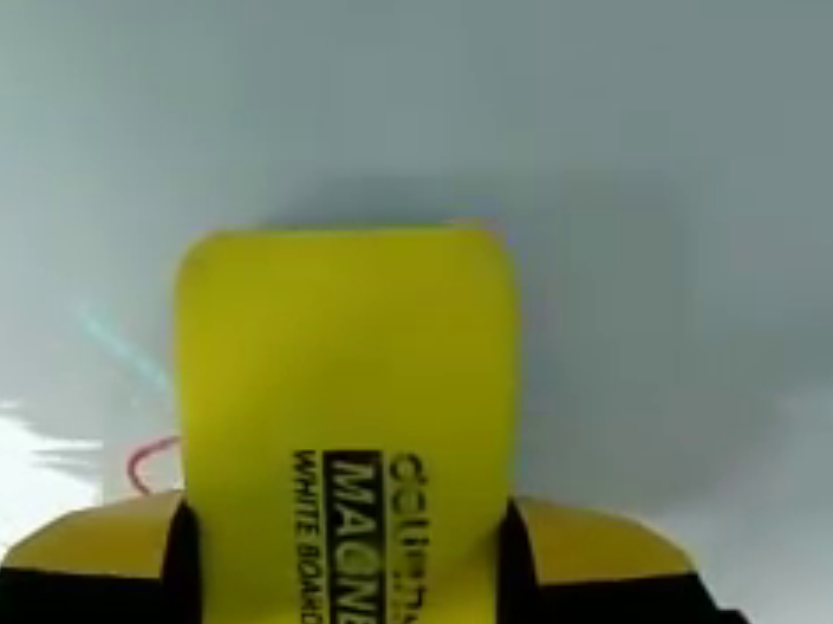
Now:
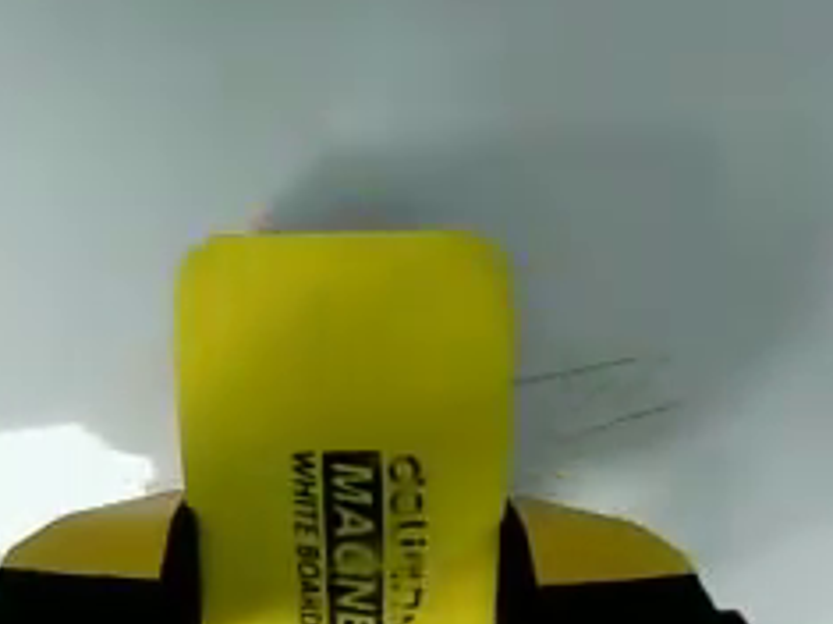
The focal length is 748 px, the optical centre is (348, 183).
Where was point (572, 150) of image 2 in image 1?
[263, 203]
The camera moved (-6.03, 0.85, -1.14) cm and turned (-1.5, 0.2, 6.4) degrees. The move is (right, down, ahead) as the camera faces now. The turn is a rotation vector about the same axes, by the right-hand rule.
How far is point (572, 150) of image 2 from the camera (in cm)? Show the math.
Match in image 1: (263, 203)
Lens distortion: small
Corrected for the turn = (263, 203) rotated by (1.5, -0.2, -6.4) degrees = (262, 193)
Parallax in x = 262 − 572 = -310 px
Pixels from centre = 262 − 348 = -86 px
Depth = (focal length × move right − pixels from centre × move ahead) / parallax = (748 × (-6.03) − (-86) × (-1.14)) / (-310) = (-4510.44 − 98.04) / (-310) = -4608.48 / (-310) = 14.9 cm
